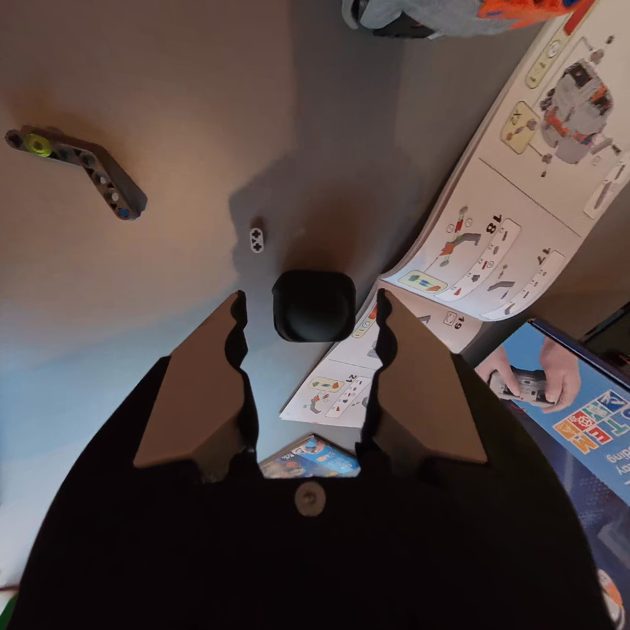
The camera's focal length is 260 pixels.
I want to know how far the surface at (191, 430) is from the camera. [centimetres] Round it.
7 cm
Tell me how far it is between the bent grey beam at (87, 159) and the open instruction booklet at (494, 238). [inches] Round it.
9 in
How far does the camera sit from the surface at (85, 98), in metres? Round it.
0.11 m
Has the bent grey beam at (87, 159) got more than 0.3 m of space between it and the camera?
no
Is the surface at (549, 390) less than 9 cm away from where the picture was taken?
no
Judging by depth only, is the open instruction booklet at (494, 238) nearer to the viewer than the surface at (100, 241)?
no
